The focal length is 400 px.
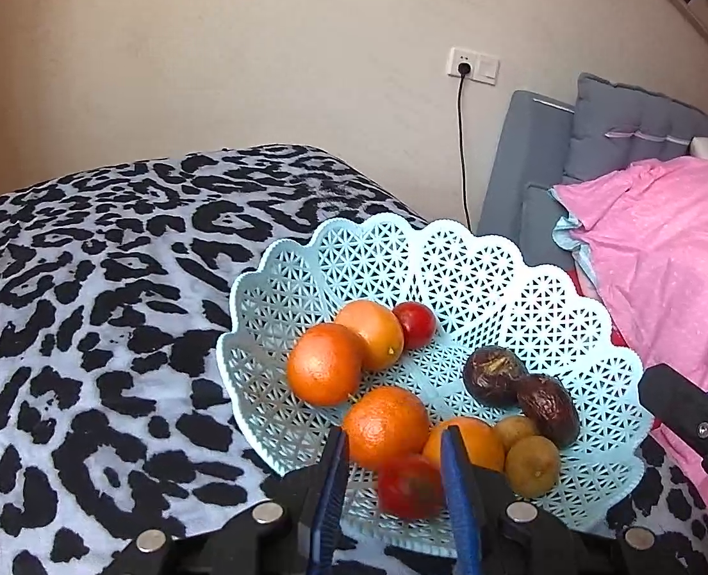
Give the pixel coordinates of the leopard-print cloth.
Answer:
[47,363]

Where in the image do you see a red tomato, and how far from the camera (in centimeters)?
[410, 486], 12.6 centimeters

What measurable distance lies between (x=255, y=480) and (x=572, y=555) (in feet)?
0.456

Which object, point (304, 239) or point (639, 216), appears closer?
point (304, 239)

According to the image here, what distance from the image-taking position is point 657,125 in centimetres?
101.9

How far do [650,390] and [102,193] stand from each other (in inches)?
19.43

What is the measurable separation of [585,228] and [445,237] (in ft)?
3.055

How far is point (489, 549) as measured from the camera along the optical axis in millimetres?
62

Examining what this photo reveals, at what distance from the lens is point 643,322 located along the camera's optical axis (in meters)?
0.793

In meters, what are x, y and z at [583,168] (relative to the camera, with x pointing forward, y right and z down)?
(1.059, 0.707, -0.400)

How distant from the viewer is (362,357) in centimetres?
18.2

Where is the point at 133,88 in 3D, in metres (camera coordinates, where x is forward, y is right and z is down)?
(0.760, -0.539, -0.495)

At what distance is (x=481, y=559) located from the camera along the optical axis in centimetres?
6.0

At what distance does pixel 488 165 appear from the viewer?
1.218m

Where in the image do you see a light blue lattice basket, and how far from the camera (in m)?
(463, 254), 0.268 m

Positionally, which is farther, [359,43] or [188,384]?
[359,43]

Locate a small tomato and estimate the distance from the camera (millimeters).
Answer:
(415,324), 227 millimeters

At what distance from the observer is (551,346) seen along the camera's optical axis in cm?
22.6

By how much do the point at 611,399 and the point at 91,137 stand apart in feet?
3.595

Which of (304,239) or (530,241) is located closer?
(304,239)

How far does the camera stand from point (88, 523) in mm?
122
